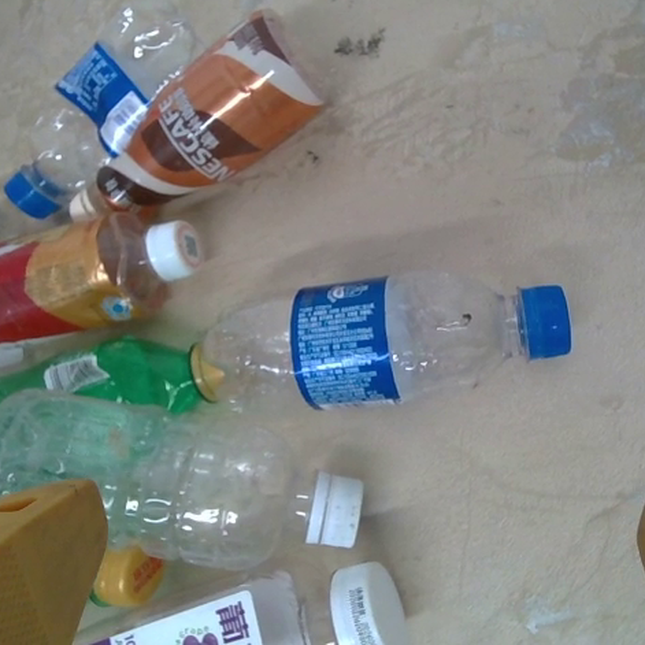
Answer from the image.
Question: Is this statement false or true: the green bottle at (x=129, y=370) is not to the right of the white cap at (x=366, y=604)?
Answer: true

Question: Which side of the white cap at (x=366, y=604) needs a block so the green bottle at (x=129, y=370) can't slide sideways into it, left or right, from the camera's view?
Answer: left

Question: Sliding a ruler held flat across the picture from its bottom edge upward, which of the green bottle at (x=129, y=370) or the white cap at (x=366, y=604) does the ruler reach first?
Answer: the white cap

